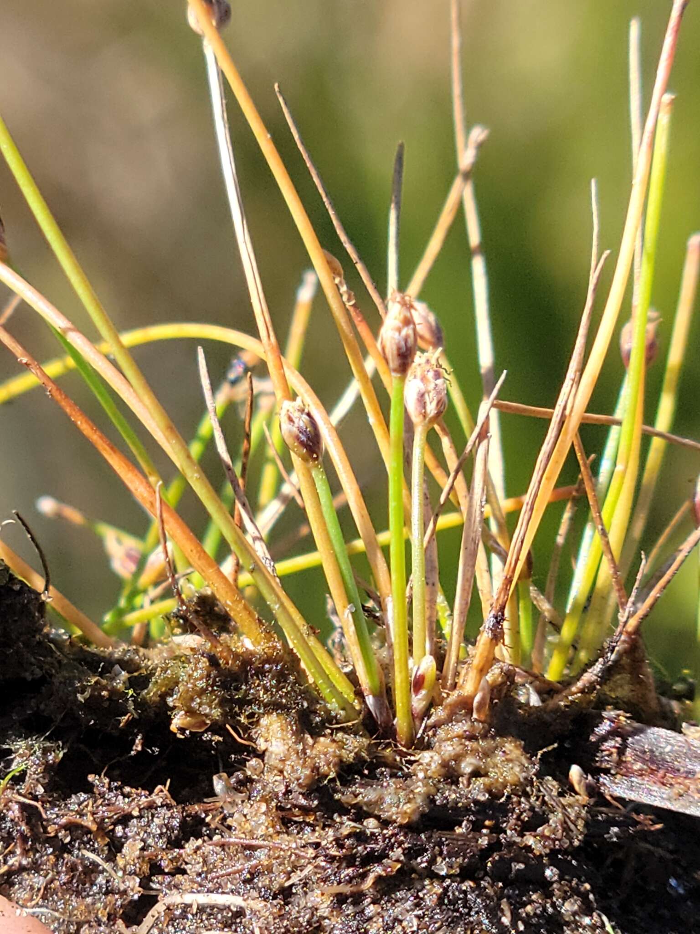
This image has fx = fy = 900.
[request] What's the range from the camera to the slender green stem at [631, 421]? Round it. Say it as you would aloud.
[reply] three centimetres
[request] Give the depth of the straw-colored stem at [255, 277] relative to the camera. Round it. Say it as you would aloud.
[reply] three centimetres
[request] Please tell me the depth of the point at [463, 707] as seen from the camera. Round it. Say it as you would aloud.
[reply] three centimetres
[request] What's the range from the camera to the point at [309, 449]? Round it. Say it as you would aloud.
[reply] three centimetres
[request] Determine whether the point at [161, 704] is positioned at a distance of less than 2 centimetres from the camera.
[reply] nope
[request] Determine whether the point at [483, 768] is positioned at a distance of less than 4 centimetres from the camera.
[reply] yep
